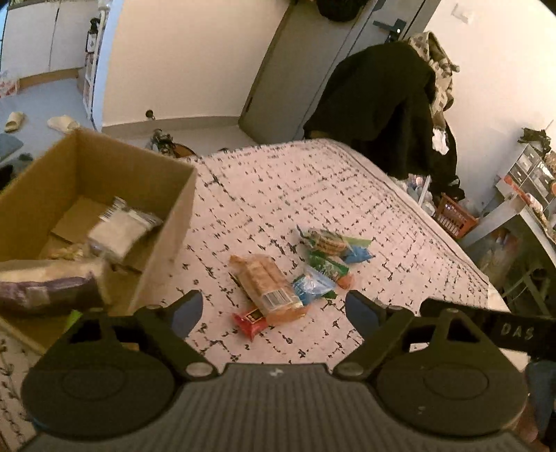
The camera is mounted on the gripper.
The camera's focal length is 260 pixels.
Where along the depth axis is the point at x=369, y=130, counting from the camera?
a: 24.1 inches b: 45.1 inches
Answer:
a
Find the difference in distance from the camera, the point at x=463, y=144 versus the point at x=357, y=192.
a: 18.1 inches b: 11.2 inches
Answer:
b
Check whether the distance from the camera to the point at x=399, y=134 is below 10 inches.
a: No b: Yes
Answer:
a
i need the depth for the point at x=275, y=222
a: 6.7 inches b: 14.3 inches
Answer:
b
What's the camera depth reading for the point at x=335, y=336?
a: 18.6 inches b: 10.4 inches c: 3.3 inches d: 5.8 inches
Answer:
b
